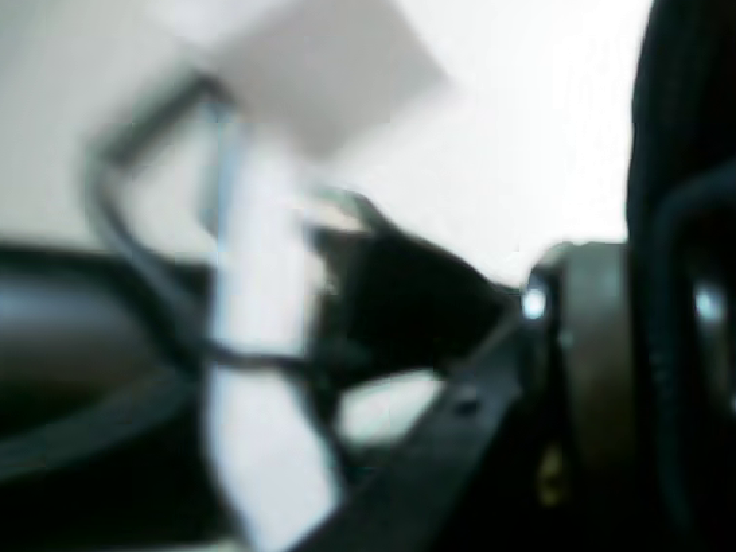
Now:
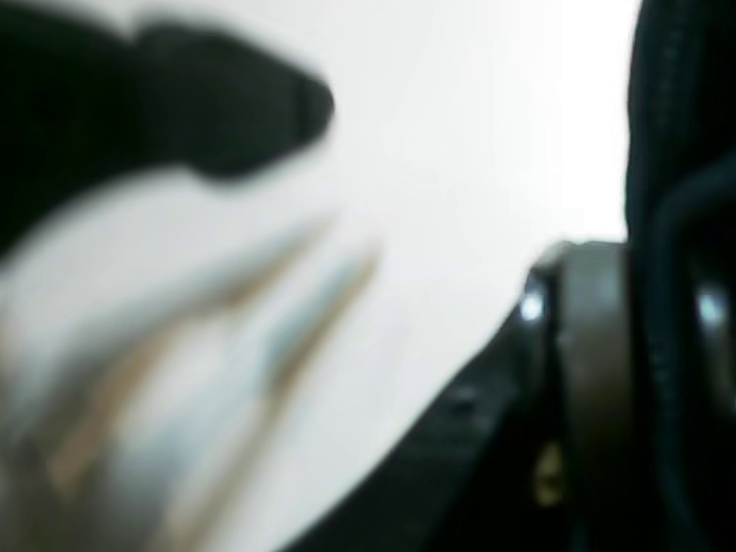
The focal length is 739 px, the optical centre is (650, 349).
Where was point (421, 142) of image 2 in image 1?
[430, 192]
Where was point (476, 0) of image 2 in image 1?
[476, 67]
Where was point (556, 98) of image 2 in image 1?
[551, 153]
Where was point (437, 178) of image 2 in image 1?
[446, 224]
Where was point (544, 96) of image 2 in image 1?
[540, 150]
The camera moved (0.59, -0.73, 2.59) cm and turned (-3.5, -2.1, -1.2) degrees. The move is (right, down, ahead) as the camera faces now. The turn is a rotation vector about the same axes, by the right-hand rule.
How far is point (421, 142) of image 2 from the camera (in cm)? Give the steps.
Match in image 1: (430, 192)
Lens distortion: small
Corrected for the turn = (430, 192) rotated by (3.5, 2.1, 1.2) degrees = (460, 142)
Shift in x = 460 − 421 = 39 px
Pixels from centre = 460 − 650 = -190 px
Depth = (focal length × move right − pixels from centre × move ahead) / shift = (739 × 0.59 − (-190) × 2.59) / 39 = (436.01 − (-492.1)) / 39 = 928.11 / 39 = 23.8 cm
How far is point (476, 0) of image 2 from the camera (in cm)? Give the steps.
Match in image 1: (476, 67)
Lens distortion: small
Corrected for the turn = (476, 67) rotated by (3.5, 2.1, 1.2) degrees = (507, 13)
Shift in x = 507 − 476 = 31 px
Pixels from centre = 507 − 650 = -143 px
Depth = (focal length × move right − pixels from centre × move ahead) / shift = (739 × 0.59 − (-143) × 2.59) / 31 = (436.01 − (-370.37)) / 31 = 806.38 / 31 = 26.0 cm
